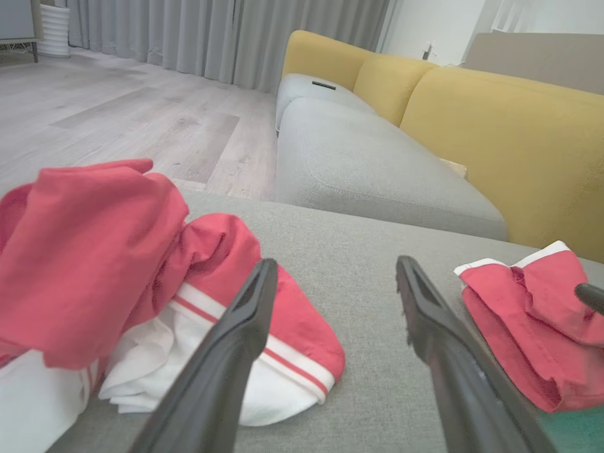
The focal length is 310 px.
- 3D distance between point [311, 398] and point [343, 227]: 25.6 cm
- 3D distance between point [233, 108] and point [387, 428]: 257.9 cm
- 3D distance between point [156, 253] and point [568, 80]: 143.2 cm
- point [568, 80] observed depth: 100.1 cm
